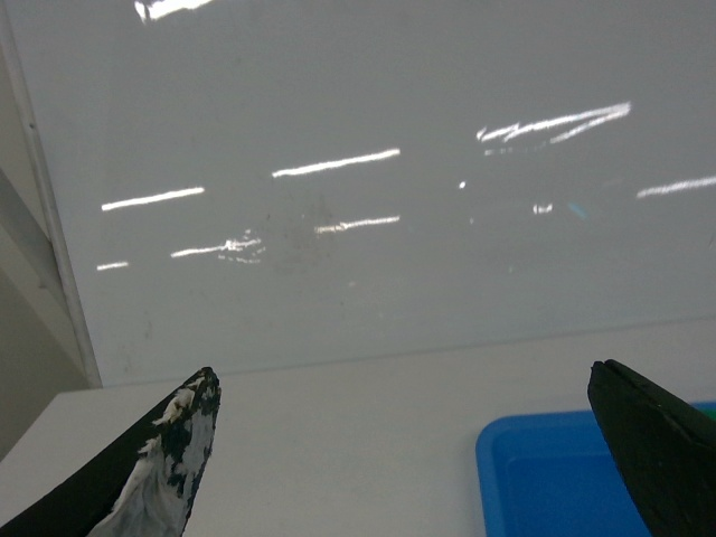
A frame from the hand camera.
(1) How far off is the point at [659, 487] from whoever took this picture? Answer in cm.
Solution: Approx. 7.8 centimetres
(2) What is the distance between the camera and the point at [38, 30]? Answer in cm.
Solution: Approx. 54.1 centimetres
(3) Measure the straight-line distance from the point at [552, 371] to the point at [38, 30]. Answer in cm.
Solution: Approx. 71.7 centimetres
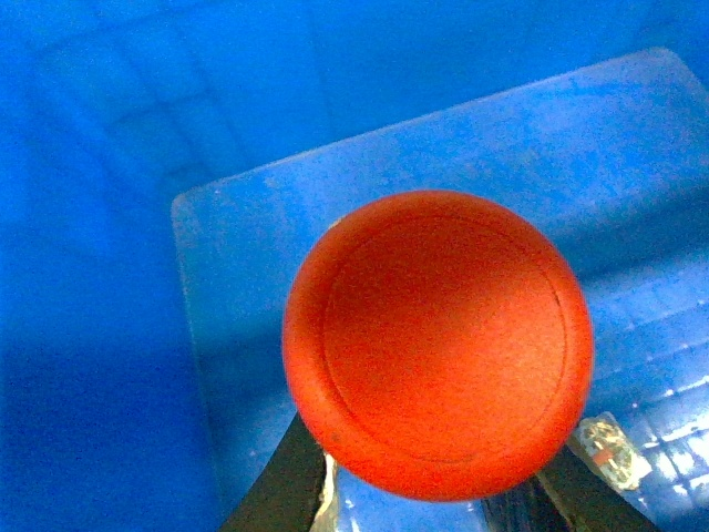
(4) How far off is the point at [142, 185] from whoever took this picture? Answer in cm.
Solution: Approx. 27.9 centimetres
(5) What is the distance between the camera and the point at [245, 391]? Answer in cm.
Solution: Approx. 27.0 centimetres
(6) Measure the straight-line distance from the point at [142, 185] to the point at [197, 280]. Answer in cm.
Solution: Approx. 6.9 centimetres
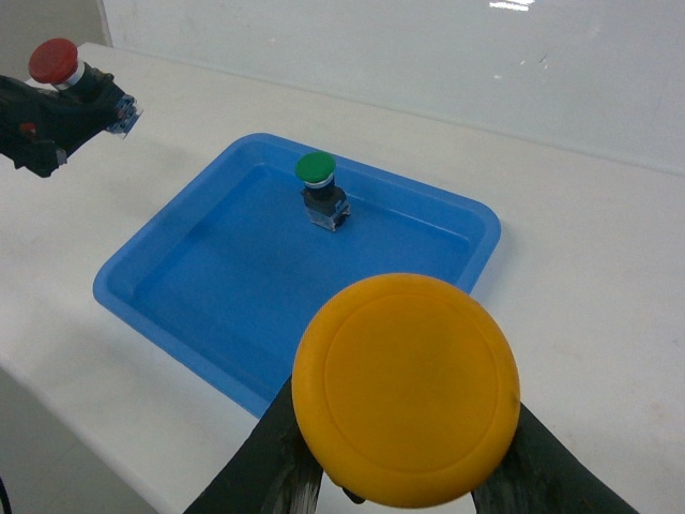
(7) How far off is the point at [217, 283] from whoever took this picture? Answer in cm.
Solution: Approx. 42.6 centimetres
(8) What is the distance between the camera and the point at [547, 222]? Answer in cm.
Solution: Approx. 40.8 centimetres
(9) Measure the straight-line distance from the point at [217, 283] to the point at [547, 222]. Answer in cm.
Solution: Approx. 32.8 centimetres
